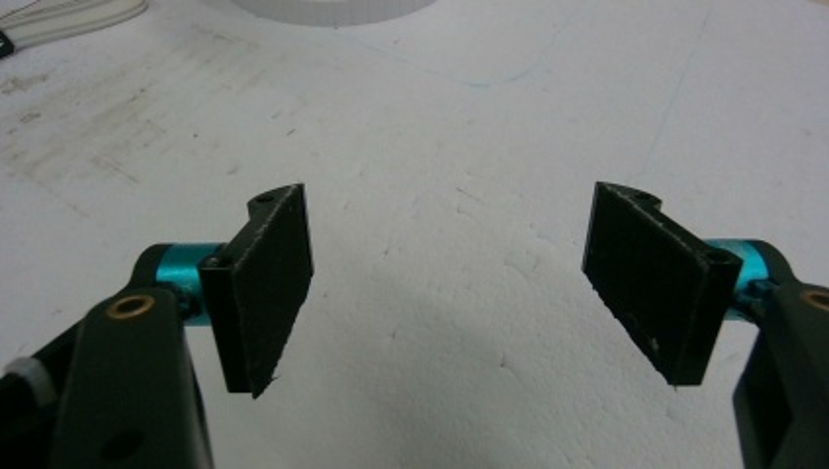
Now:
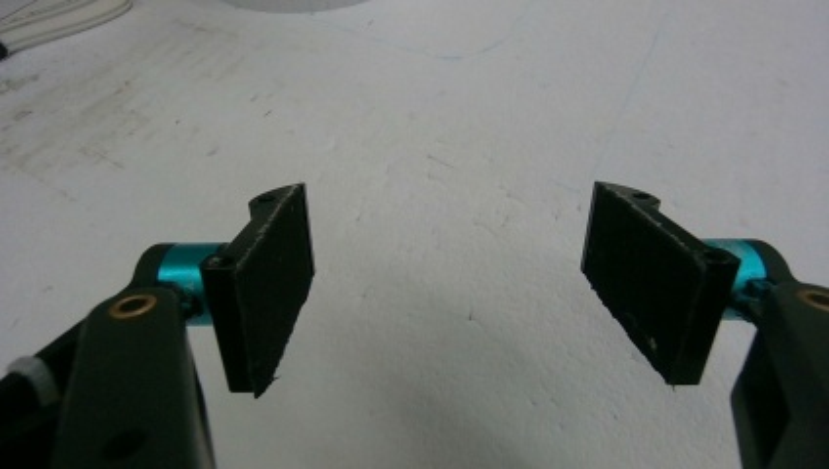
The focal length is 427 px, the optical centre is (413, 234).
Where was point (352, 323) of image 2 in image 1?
[382, 366]
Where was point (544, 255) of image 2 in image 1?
[577, 301]
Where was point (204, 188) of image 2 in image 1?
[224, 210]
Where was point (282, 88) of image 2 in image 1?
[306, 106]
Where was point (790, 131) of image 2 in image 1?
[817, 184]
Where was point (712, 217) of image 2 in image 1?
hidden
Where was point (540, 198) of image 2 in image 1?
[571, 240]
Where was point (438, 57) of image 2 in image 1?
[466, 83]
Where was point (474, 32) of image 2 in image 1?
[501, 59]
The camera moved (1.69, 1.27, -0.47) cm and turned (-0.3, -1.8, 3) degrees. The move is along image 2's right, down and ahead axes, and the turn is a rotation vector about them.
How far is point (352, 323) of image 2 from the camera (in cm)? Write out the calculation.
Same point in image 1: (382, 366)
Lens distortion: small
Corrected for the turn = (382, 366) rotated by (0.3, 1.8, -3) degrees = (402, 364)
Shift in x = 402 - 352 = 50 px
Pixels from centre = 402 - 413 = -11 px
Depth = (focal length · move right - pixels from centre · move ahead) / shift = (427 · 1.69 - (-11) · (-0.47)) / 50 = (721.63 - 5.17) / 50 = 716.46 / 50 = 14.3 cm
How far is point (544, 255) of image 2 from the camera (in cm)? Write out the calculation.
Same point in image 1: (577, 301)
Lens distortion: small
Corrected for the turn = (577, 301) rotated by (0.3, 1.8, -3) degrees = (596, 290)
Shift in x = 596 - 544 = 52 px
Pixels from centre = 596 - 413 = 183 px
Depth = (focal length · move right - pixels from centre · move ahead) / shift = (427 · 1.69 - 183 · (-0.47)) / 52 = (721.63 - (-86.01)) / 52 = 807.64 / 52 = 15.5 cm
